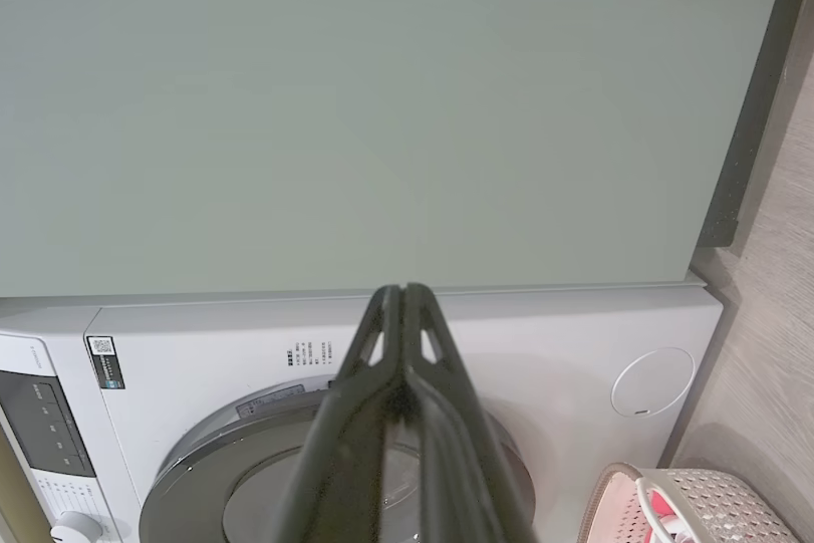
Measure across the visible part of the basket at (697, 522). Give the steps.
Physical size ≈ 23.9 cm
Opposite edges: (583, 522), (783, 522)
Size in the image = 783 − 583 = 200 px
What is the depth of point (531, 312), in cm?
55.6
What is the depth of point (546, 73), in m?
0.451
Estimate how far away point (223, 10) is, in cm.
39.4
